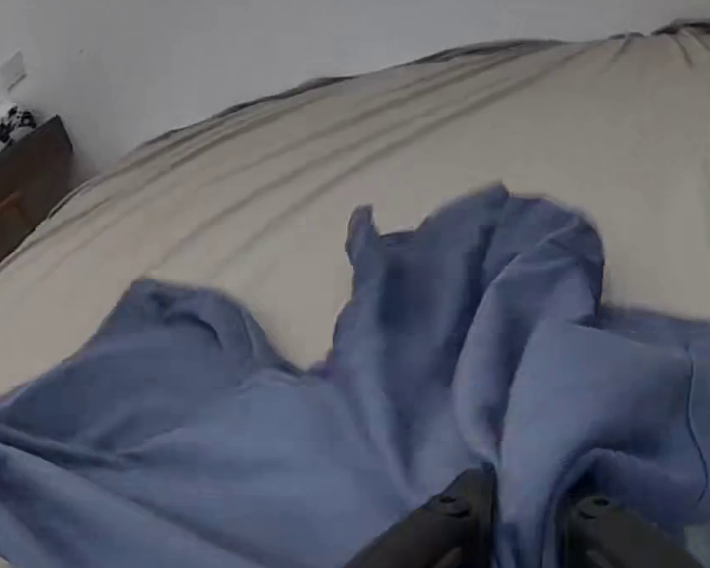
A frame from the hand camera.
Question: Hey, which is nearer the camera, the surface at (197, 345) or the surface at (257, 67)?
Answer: The surface at (197, 345)

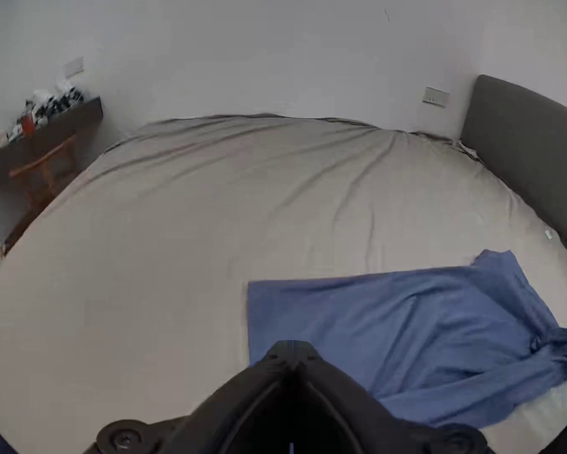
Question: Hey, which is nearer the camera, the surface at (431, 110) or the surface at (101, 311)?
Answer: The surface at (101, 311)

